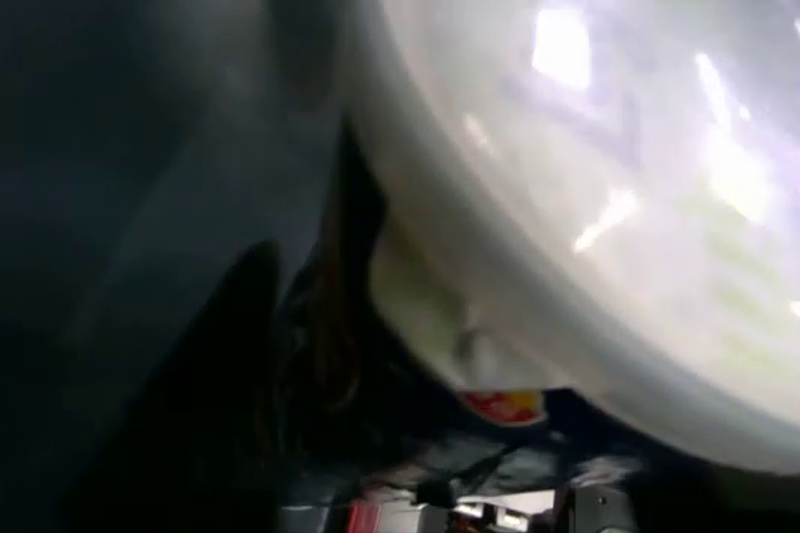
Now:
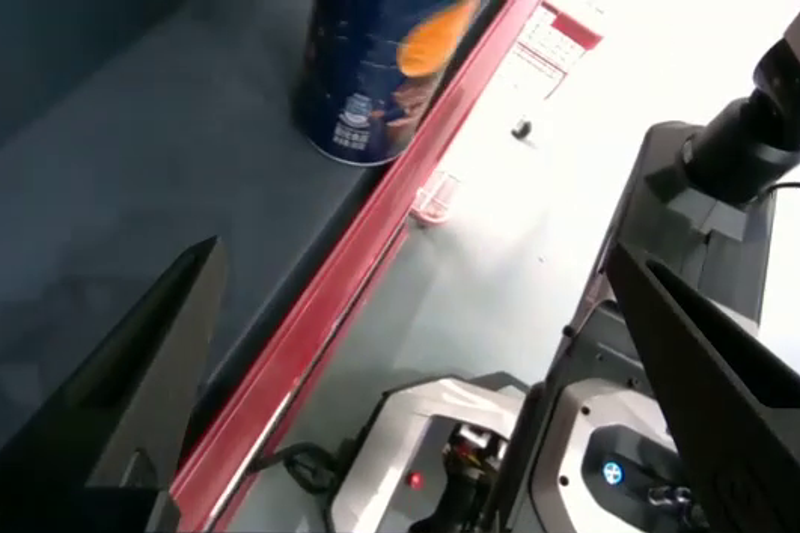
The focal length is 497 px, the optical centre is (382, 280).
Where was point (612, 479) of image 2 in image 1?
out of view
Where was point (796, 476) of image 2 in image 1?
on the gripper
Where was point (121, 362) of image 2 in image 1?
on the gripper
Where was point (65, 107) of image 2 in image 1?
out of view
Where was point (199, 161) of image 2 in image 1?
out of view
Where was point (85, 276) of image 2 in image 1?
out of view
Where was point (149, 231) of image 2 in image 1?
out of view
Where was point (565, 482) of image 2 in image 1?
out of view
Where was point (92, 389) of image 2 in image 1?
on the gripper
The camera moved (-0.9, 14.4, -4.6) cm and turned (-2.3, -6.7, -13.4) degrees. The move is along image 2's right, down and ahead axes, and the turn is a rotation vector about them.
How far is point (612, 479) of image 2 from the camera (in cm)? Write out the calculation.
Same point in image 1: out of view, so can't triangulate
Depth ≈ 37.9 cm
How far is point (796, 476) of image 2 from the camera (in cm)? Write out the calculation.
Same point in image 1: it moves with the camera, so can't triangulate
Depth ≈ 7.7 cm
